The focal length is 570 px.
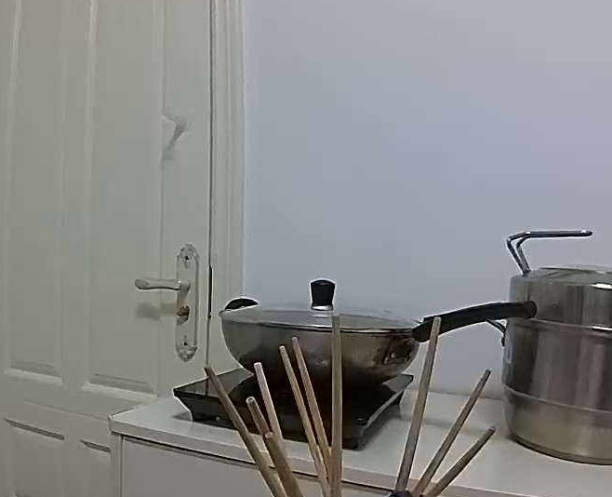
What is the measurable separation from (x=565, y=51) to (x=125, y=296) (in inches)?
44.75

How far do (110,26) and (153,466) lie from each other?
115.4cm

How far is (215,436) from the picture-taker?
70.3 centimetres

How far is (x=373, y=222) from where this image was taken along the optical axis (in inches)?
44.73

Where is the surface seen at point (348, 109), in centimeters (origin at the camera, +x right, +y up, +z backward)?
(9.6, 28.4, -116.1)

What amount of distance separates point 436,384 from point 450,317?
15.57 inches

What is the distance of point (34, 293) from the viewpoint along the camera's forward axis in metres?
1.44

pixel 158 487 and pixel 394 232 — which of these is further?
pixel 394 232

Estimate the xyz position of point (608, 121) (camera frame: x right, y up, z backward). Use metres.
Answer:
(0.595, 0.257, -0.981)

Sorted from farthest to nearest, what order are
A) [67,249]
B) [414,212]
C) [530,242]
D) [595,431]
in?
[67,249] > [414,212] > [530,242] > [595,431]

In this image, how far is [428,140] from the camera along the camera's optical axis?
3.624ft

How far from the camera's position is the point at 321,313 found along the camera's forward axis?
89.8 centimetres

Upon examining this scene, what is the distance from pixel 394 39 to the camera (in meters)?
1.13

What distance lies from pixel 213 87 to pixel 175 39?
0.582 ft

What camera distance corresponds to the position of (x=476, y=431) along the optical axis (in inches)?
31.51

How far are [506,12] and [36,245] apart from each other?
130.3 cm

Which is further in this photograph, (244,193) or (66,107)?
(66,107)

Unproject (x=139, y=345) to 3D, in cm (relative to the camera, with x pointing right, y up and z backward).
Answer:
(-39.5, -22.9, -131.3)

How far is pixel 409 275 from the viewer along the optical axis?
110.7cm

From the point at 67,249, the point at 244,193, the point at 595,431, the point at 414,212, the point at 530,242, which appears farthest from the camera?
the point at 67,249

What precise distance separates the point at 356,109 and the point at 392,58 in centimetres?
13.3

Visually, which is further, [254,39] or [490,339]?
[254,39]

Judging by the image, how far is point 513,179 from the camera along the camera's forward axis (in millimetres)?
1045
